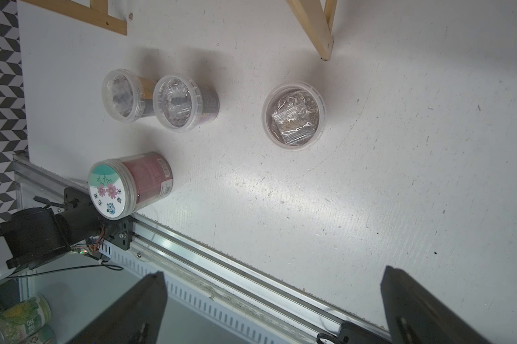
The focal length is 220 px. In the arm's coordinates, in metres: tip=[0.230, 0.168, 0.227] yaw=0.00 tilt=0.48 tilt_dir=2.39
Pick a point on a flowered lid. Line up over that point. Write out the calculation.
Flowered lid: pixel (106, 183)
Going straight down, the gripper lands at: (319, 170)
Gap right in the picture ≈ -0.283 m
Gap up in the picture ≈ -0.024 m
Picture right, in the arm's axes = (cos(yaw), sin(yaw)) = (cos(0.00), sin(0.00)) = (1.000, 0.000)
Picture up, in the arm's axes = (-sin(yaw), cos(yaw)) = (0.000, 1.000)
Move = gap right * picture right + gap up * picture up = -0.283 * (1.000, 0.000) + (-0.024) * (0.000, 1.000) = (-0.283, -0.024) m
Target = tip + move = (0.230, 0.168) + (-0.283, -0.024) = (-0.053, 0.144) m
Distance to move = sqrt((-0.283)^2 + (-0.024)^2) = 0.284 m
Lined up to begin with (within 0.02 m)? 0.284 >= 0.02, so no
